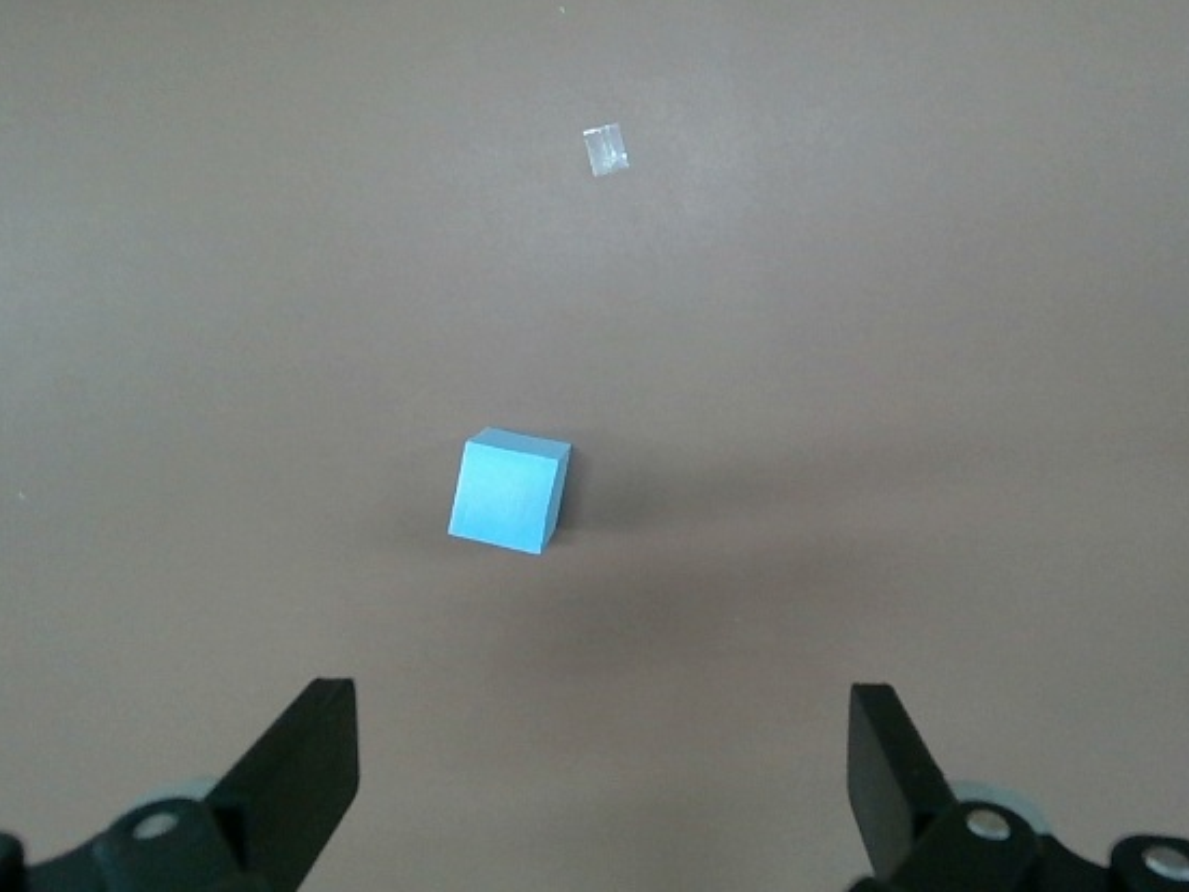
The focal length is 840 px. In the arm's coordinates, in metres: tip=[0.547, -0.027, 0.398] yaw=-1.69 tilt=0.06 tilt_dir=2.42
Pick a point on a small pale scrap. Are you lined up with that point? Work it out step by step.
Small pale scrap: pixel (606, 149)
Where the gripper would land: (664, 394)
Offset right in the picture: about -0.036 m
Offset up in the picture: about 0.162 m
Picture right, in the arm's axes = (cos(yaw), sin(yaw)) = (cos(-1.69), sin(-1.69)) = (-0.119, -0.993)
Picture up, in the arm's axes = (-sin(yaw), cos(yaw)) = (0.993, -0.119)
Move = offset right * picture right + offset up * picture up = -0.036 * (-0.119, -0.993) + 0.162 * (0.993, -0.119) = (0.165, 0.016) m
Goal = tip + move = (0.547, -0.027) + (0.165, 0.016) = (0.712, -0.011) m
Length of the move = sqrt(0.165^2 + 0.016^2) = 0.166 m
Lined up (within 0.02 m)? 0.166 >= 0.02, so no
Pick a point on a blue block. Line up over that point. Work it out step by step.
Blue block: pixel (511, 481)
Where the gripper would land: (664, 394)
Offset right in the picture: about -0.094 m
Offset up in the picture: about -0.046 m
Picture right, in the arm's axes = (cos(yaw), sin(yaw)) = (cos(-1.69), sin(-1.69)) = (-0.119, -0.993)
Picture up, in the arm's axes = (-sin(yaw), cos(yaw)) = (0.993, -0.119)
Move = offset right * picture right + offset up * picture up = -0.094 * (-0.119, -0.993) + (-0.046) * (0.993, -0.119) = (-0.034, 0.099) m
Goal = tip + move = (0.547, -0.027) + (-0.034, 0.099) = (0.513, 0.072) m
Length of the move = sqrt((-0.034)^2 + 0.099^2) = 0.105 m
Lined up to begin with (within 0.02 m)? 0.105 >= 0.02, so no
